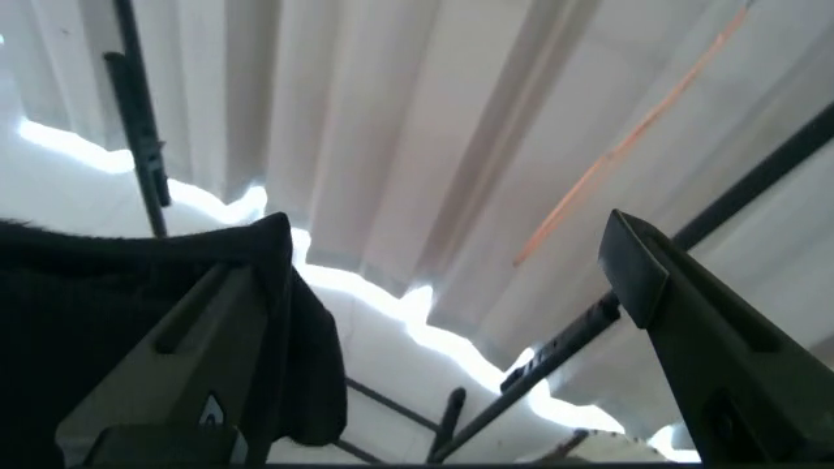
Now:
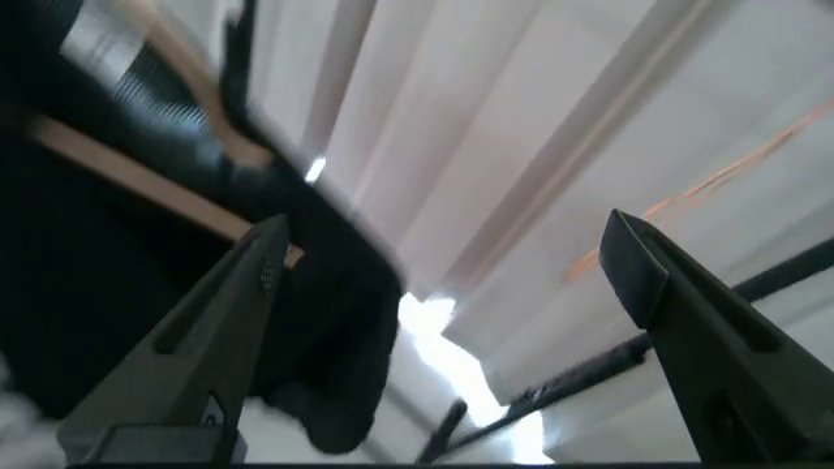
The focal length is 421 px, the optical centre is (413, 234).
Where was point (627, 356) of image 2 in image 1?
[602, 315]
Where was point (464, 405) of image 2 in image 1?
[462, 392]
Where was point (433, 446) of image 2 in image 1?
[439, 444]
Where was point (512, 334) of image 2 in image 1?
[492, 312]
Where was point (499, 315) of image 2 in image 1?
[476, 298]
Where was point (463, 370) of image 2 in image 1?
[453, 360]
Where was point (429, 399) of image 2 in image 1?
[427, 392]
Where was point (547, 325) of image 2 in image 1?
[524, 296]
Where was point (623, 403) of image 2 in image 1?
[612, 353]
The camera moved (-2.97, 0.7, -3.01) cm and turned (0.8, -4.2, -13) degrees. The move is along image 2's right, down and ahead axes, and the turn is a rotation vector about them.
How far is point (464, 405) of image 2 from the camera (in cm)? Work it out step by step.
In image 1: (462, 392)
Lens distortion: small
Corrected for the turn = (462, 392) rotated by (-0.8, 4.2, 13) degrees = (456, 411)
Disparity in x = 456 - 464 = -8 px, too small to triangulate
Depth ≈ 120.5 cm
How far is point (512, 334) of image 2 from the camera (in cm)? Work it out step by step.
In image 1: (492, 312)
Lens distortion: small
Corrected for the turn = (492, 312) rotated by (-0.8, 4.2, 13) degrees = (504, 339)
Disparity in x = 504 - 512 = -8 px, too small to triangulate
Depth ≈ 114.9 cm
